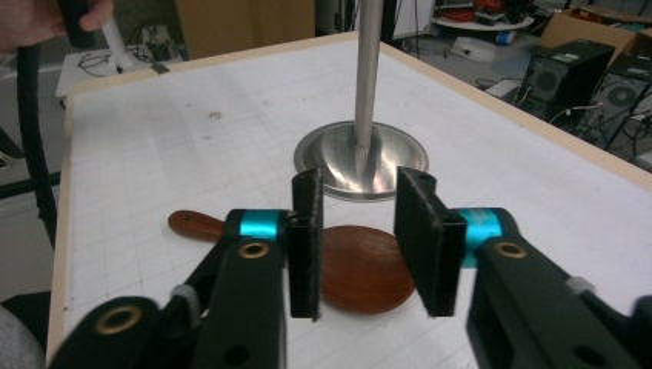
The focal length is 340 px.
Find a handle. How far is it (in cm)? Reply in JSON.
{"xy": [191, 223], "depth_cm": 28.1}
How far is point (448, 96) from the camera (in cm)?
49.0
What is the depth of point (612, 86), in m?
1.327
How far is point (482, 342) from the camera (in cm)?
6.9
